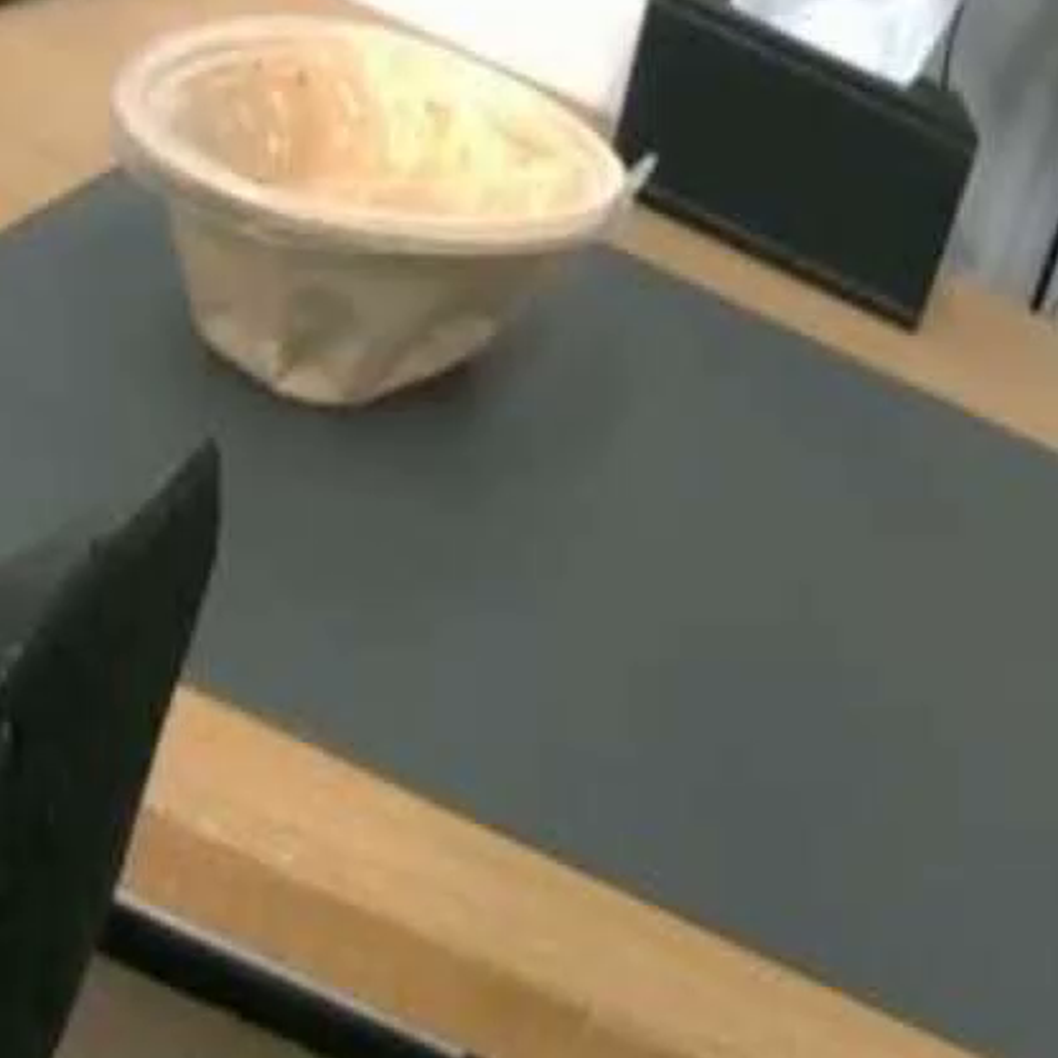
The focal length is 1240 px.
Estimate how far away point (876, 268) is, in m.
0.717
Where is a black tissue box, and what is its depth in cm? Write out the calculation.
Pixel: (804, 158)
Edges: (633, 70), (951, 218)
Span in the image = √((951 - 633)² + (218 - 70)²) = 351 px
Actual span ≈ 19.3 cm
Depth = focal length × actual span / span in the image = 1240 × 19.3 / 351 = 68.2 cm
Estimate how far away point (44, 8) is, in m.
0.637
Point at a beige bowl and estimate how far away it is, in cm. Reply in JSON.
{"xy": [364, 247], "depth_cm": 36.7}
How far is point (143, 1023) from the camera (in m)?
1.199
